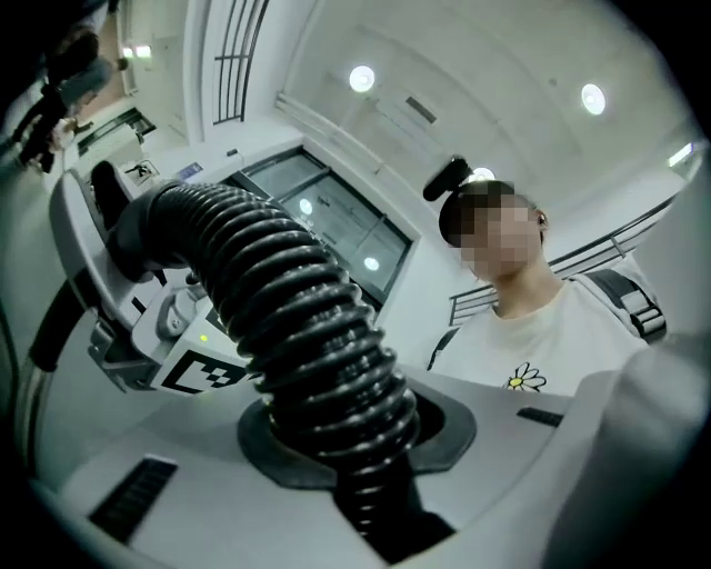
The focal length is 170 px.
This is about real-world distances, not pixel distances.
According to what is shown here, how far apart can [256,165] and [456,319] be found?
5189 millimetres

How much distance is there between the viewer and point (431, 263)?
3.65 m

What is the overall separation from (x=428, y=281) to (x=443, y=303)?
0.63 metres

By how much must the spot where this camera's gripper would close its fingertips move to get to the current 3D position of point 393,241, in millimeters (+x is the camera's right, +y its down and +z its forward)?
(958, -1022, 3857)

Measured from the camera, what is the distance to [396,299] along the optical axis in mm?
2838

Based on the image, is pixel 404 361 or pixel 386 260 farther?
pixel 386 260

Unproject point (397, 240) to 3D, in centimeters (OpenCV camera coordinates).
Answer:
(106.8, -101.6, 403.5)

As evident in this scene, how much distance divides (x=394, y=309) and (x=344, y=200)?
2.67 metres

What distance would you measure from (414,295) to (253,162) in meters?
4.09

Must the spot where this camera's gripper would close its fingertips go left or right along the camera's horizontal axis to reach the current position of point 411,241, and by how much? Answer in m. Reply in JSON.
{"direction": "right", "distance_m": 1.475}

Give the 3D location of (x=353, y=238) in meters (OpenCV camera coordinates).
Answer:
(-0.004, -0.897, 3.428)

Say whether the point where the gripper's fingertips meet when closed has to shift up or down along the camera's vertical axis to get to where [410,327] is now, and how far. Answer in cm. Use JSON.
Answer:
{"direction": "down", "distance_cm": 74.5}

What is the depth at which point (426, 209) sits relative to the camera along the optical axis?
3636 mm

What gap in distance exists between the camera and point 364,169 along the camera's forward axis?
138.10 inches

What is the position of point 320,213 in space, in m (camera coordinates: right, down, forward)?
(-0.676, -1.368, 3.234)

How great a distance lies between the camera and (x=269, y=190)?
2.85m

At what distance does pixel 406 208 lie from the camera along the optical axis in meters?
3.86

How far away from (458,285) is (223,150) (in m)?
5.91

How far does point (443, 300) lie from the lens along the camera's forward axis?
3465 millimetres

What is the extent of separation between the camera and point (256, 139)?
250.5 cm

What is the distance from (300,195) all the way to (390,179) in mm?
2035

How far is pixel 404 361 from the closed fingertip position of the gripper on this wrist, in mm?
2846

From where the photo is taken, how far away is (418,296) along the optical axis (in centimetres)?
312.1

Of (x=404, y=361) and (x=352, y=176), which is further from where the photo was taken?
(x=352, y=176)

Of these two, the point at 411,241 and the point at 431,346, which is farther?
the point at 411,241
